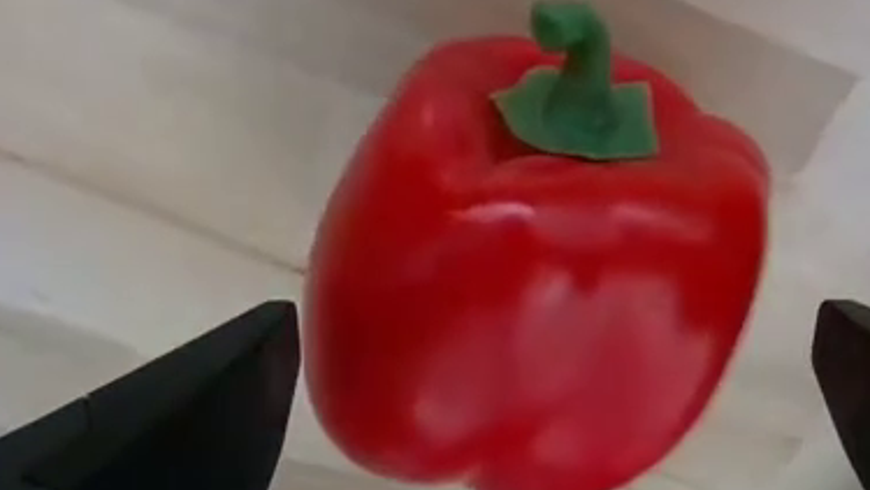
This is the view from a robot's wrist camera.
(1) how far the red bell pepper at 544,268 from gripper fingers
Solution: 0.5 inches.
